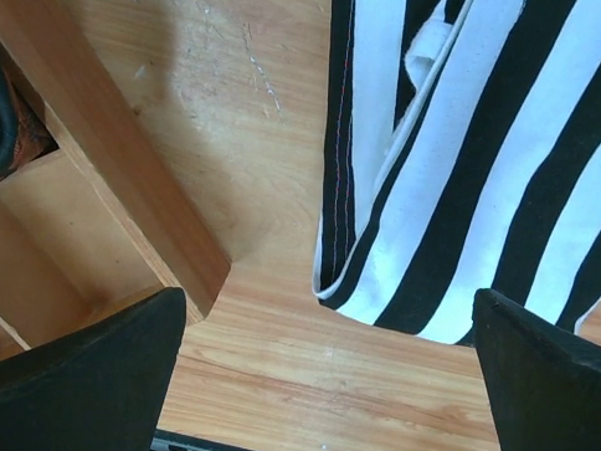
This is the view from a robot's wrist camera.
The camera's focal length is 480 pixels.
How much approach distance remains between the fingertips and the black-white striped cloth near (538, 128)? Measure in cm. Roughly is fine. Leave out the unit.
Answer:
7
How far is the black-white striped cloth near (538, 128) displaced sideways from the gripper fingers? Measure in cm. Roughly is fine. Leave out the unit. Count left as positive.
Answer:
-8
